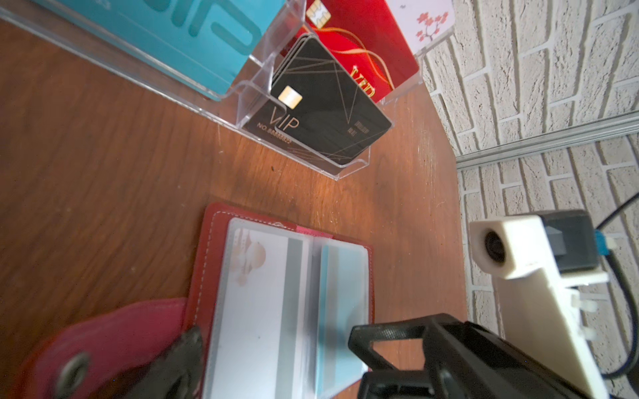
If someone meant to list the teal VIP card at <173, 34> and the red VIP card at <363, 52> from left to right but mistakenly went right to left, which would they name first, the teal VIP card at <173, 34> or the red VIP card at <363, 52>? the red VIP card
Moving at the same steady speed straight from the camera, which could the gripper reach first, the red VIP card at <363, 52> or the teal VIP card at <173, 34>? the teal VIP card
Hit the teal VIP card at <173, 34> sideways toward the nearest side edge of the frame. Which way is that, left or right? left
